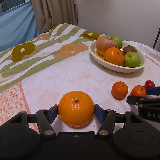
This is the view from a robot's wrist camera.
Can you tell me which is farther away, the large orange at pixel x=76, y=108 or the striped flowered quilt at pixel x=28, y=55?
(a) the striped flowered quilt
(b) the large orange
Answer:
(a) the striped flowered quilt
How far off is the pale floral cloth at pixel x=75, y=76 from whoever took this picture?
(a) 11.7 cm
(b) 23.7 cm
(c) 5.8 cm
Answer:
(b) 23.7 cm
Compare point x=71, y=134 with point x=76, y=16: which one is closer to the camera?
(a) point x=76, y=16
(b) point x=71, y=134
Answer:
(b) point x=71, y=134
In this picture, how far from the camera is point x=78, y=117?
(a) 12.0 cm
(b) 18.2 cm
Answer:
(a) 12.0 cm
